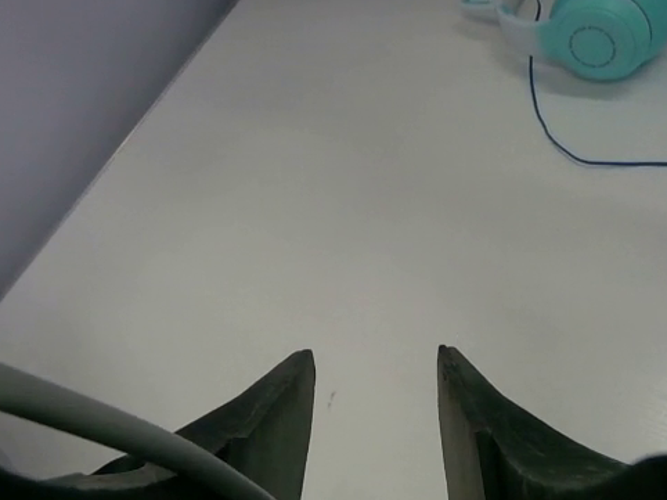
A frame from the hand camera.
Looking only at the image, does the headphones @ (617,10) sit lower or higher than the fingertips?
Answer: The headphones @ (617,10) is higher in the image.
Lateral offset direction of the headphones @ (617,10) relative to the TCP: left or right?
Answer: Going by the photo, right.
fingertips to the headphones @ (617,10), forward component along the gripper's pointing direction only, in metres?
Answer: Roughly 0.29 m ahead of the tips.
